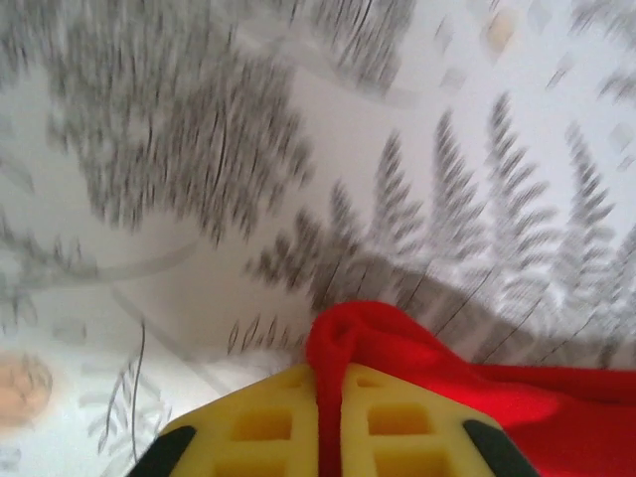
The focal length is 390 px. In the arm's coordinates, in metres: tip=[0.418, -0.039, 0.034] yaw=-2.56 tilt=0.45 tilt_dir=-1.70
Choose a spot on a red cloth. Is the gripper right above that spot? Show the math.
Red cloth: at (356, 343)
Spot straight below the gripper: (310, 353)
Error right in the picture ≈ 0.011 m
Error up in the picture ≈ 0.005 m
Picture right, in the arm's axes = (cos(yaw), sin(yaw)) = (cos(-2.56), sin(-2.56)) = (-0.836, -0.549)
Picture up, in the arm's axes = (-sin(yaw), cos(yaw)) = (0.549, -0.836)
Move = error right × picture right + error up × picture up = 0.011 × (-0.836, -0.549) + 0.005 × (0.549, -0.836) = (-0.006, -0.010) m
Goal = tip + move = (0.418, -0.039) + (-0.006, -0.010) = (0.412, -0.049) m
Distance to move = √((-0.006)² + (-0.010)²) = 0.012 m
Lined up (within 0.02 m)? 0.012 < 0.02, so yes
